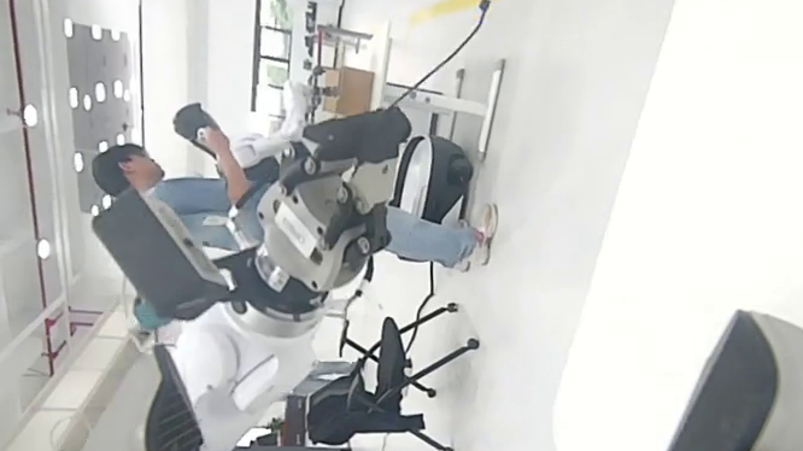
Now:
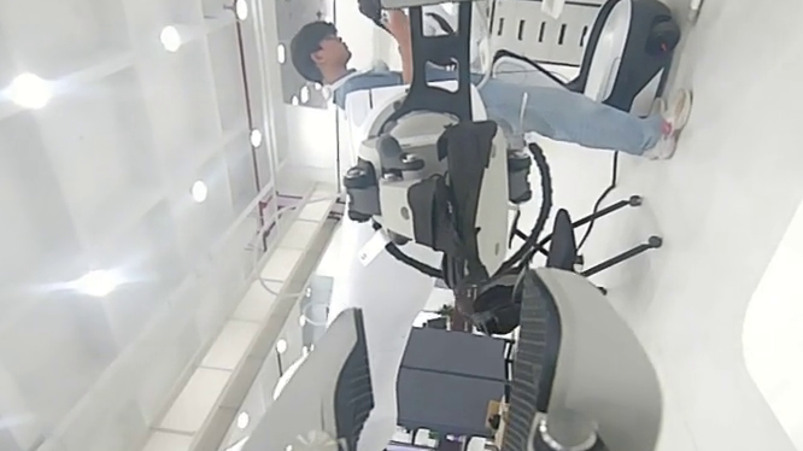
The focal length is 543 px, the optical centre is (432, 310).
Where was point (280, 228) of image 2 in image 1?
[72, 348]
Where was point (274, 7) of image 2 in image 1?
[71, 116]
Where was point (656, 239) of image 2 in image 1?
[474, 341]
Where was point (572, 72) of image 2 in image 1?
[388, 194]
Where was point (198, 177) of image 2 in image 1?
out of view
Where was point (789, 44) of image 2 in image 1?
[554, 183]
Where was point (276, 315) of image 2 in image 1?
out of view
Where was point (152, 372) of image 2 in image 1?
out of view
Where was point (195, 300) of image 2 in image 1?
out of view
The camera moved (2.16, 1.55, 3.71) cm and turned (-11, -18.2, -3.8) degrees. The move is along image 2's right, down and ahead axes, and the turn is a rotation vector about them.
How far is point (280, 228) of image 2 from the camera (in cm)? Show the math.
In image 1: (72, 348)
Lens distortion: small
Without the rotation = (72, 348) rotated by (11, 18.2, 3.8) degrees = (283, 229)
Disparity in x = 283 - 280 = 3 px, too small to triangulate
Estimated depth: about 718.4 cm
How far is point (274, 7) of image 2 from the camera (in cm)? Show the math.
In image 1: (71, 116)
Lens distortion: small
Without the rotation = (71, 116) rotated by (11, 18.2, 3.8) degrees = (278, 9)
Disparity in x = 278 - 274 = 4 px, too small to triangulate
Estimated depth: about 647.2 cm
